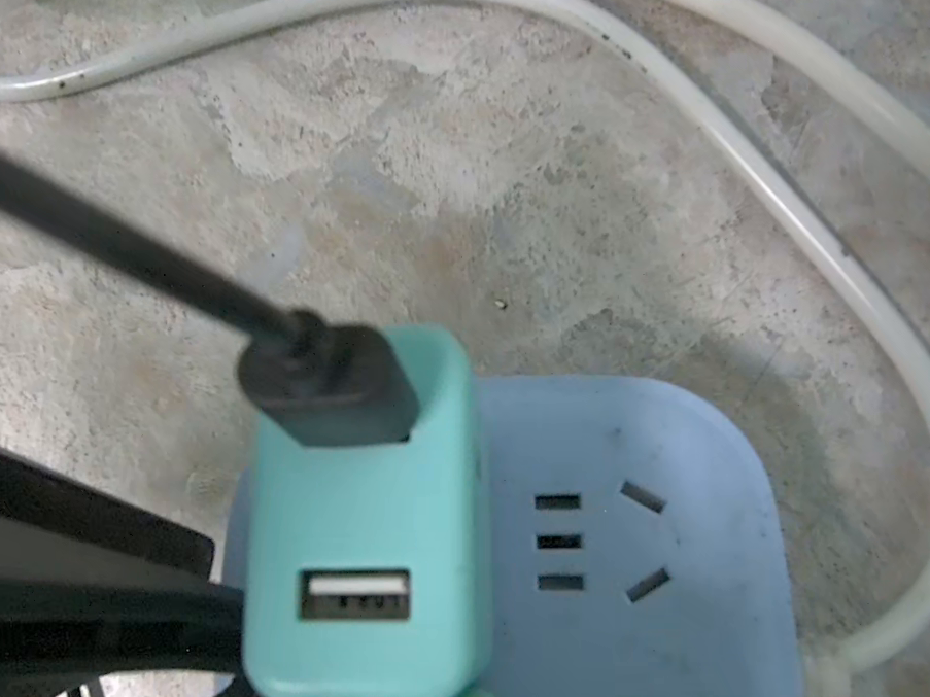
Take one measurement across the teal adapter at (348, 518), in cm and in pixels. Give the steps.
Actual span ≈ 2.6 cm
Edges: (250, 518), (486, 518)
Apparent span = 486 − 250 = 236 px
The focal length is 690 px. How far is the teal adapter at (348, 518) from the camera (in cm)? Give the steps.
Distance = focal length × actual span / apparent span = 690 × 2.6 / 236 = 7.6 cm
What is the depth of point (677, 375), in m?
0.15
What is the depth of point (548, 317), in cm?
15.2
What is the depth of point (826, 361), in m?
0.14
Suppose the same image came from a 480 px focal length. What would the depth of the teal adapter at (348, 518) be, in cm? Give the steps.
Distance = focal length × actual span / apparent span = 480 × 2.6 / 236 = 5.3 cm
